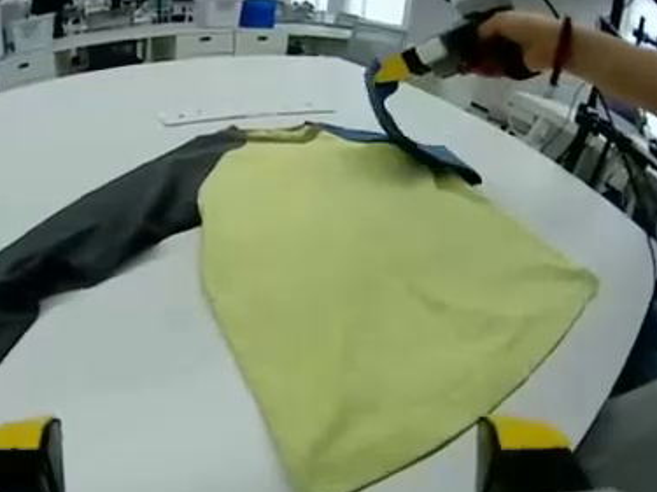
range to the white table @ (127, 417): 0.158 m
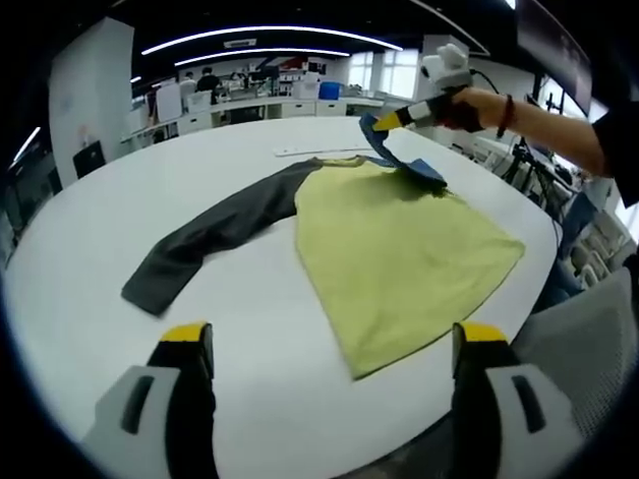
range to the spot at (437, 265): 0.245 m
